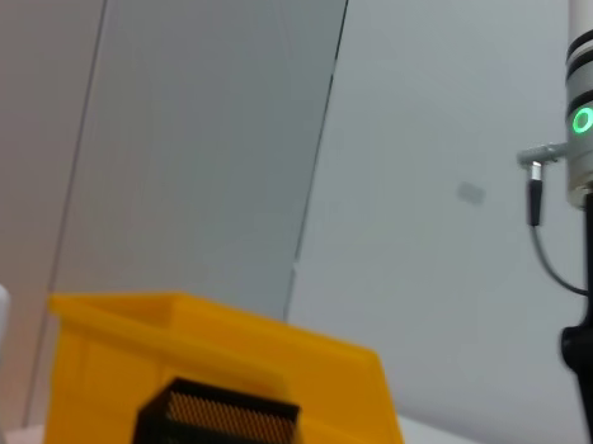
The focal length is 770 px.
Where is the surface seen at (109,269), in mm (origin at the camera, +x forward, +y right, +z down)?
(659, -157, 40)

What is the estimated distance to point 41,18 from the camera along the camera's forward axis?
55.0cm

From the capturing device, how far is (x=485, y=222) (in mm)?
872

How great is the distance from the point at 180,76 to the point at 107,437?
1.094ft

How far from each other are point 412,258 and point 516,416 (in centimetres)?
20.7

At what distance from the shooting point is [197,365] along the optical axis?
0.46 m

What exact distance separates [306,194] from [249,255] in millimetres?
135

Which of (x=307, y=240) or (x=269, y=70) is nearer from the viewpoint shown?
(x=269, y=70)

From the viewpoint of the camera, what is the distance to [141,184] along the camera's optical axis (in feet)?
2.21

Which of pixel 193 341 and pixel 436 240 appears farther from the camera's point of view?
pixel 436 240

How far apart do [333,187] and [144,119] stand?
1.099 ft

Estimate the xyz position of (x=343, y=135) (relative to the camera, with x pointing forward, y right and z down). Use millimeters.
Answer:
(943, 58, -107)

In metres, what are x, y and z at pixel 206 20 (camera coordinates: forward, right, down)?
(0.712, -0.083, -0.185)

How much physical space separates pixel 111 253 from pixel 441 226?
1.312ft

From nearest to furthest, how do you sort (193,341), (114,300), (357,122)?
1. (193,341)
2. (114,300)
3. (357,122)

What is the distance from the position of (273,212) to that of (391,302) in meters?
0.18

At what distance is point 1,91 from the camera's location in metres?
0.53

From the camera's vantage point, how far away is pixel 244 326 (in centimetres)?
59.0

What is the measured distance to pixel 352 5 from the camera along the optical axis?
950mm

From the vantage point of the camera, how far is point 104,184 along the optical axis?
2.081ft

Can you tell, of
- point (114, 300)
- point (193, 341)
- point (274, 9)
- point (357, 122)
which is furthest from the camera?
point (357, 122)

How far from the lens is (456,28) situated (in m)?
0.90

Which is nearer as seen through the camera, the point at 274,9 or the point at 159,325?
the point at 159,325
